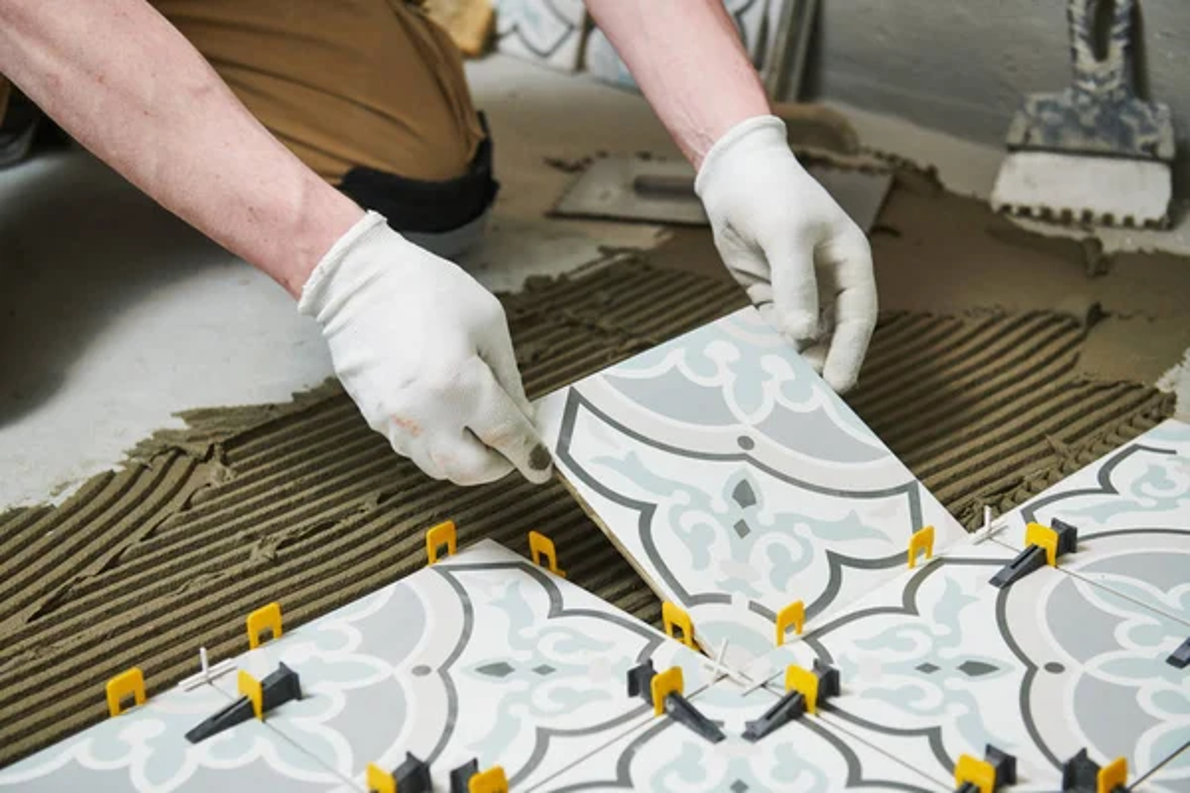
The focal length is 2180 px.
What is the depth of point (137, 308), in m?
1.607
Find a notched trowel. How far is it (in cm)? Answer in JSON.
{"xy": [679, 195], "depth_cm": 178.3}
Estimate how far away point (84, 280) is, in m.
1.646
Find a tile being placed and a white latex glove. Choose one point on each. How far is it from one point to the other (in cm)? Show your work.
Tile being placed: pixel (736, 480), depth ≈ 125.9 cm
White latex glove: pixel (790, 248), depth ≈ 130.8 cm
Gap across the image ≈ 14.2 cm
Depth gap = 130.8 - 125.9 = 4.9 cm
Distance = √(gap across the image² + depth gap²) = √(14.2² + 4.9²) = 15.0 cm
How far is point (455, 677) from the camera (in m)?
1.149
